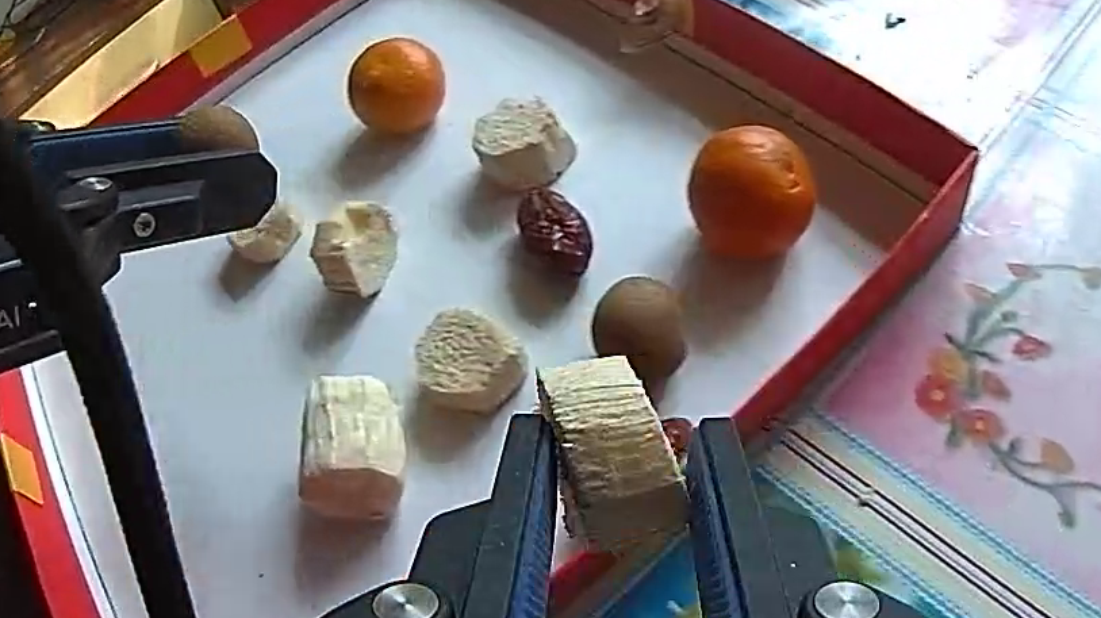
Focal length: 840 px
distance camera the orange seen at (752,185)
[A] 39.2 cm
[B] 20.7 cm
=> B
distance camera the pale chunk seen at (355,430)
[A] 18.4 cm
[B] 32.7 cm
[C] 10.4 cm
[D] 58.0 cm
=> A
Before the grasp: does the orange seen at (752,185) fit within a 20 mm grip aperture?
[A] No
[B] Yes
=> A
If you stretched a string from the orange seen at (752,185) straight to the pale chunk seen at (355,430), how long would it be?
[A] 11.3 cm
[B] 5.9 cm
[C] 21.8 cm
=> A
